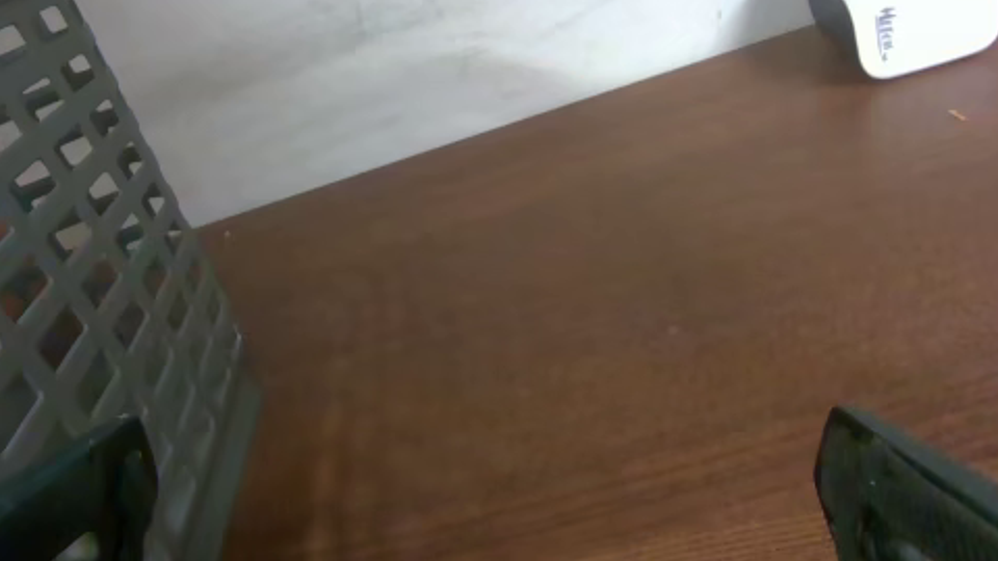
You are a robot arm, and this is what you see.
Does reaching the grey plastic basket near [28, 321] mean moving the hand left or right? Left!
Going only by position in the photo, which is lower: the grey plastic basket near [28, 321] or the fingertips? The fingertips are lower in the photo.
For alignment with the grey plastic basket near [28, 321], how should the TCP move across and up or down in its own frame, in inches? You'd move 6.4 inches left and 2.6 inches down.
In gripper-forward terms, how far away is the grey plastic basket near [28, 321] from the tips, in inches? Around 4.9 inches forward.
